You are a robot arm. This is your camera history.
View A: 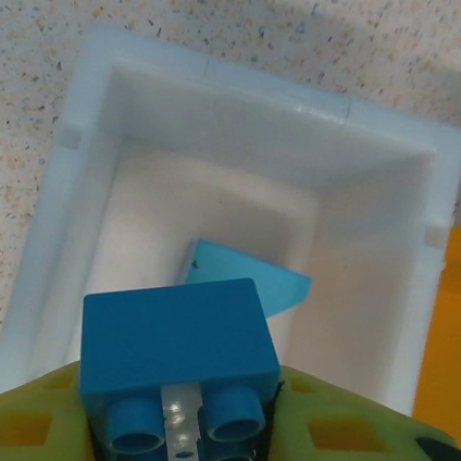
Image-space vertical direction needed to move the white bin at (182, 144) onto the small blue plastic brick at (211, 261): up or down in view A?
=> Down
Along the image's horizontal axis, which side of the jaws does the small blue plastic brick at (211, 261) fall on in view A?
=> Right
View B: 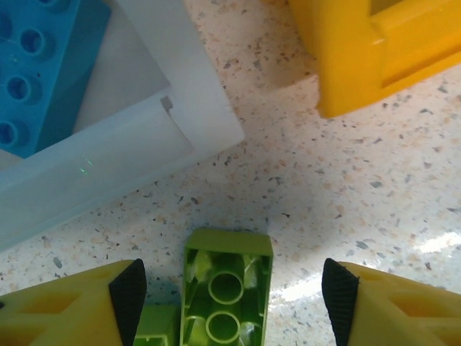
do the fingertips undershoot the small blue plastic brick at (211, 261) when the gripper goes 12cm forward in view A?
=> No
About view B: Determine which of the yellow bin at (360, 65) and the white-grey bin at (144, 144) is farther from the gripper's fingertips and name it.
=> The yellow bin
